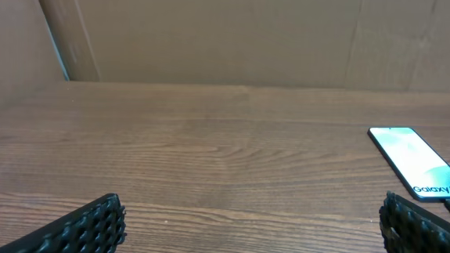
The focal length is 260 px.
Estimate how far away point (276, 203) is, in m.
0.308
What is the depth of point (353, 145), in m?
0.407
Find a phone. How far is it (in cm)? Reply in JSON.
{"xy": [433, 183], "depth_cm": 32.1}
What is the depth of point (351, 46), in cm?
55.9
